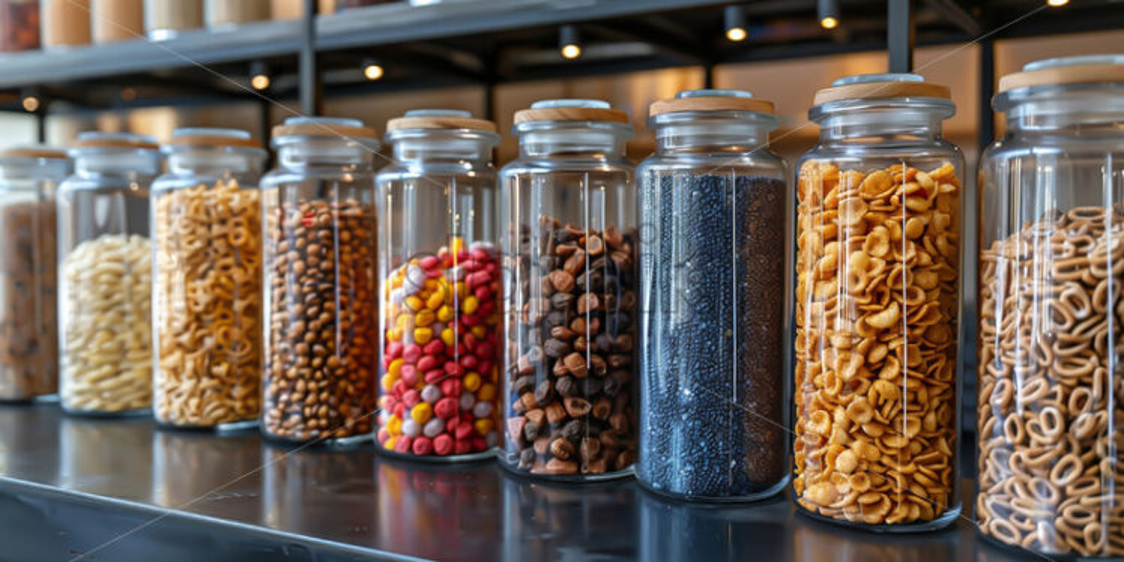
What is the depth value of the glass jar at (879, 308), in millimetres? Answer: 885 millimetres or so.
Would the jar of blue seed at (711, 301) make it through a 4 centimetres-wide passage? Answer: no
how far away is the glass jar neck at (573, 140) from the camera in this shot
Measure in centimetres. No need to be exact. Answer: About 104 centimetres from the camera.
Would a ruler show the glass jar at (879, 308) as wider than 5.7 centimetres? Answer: yes
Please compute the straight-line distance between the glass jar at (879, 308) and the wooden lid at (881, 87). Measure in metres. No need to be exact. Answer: Roughly 0.14 metres.
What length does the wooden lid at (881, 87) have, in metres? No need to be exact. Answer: Best guess, 0.08 metres.
